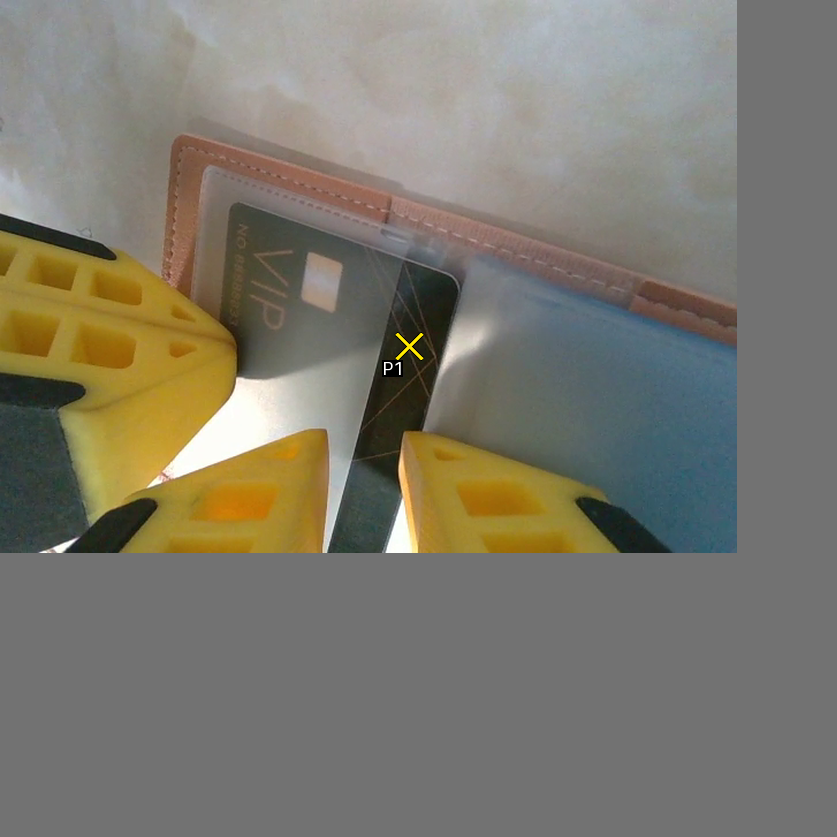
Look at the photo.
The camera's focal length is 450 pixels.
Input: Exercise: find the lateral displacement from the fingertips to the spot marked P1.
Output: 7 mm right
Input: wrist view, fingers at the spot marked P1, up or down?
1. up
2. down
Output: 1
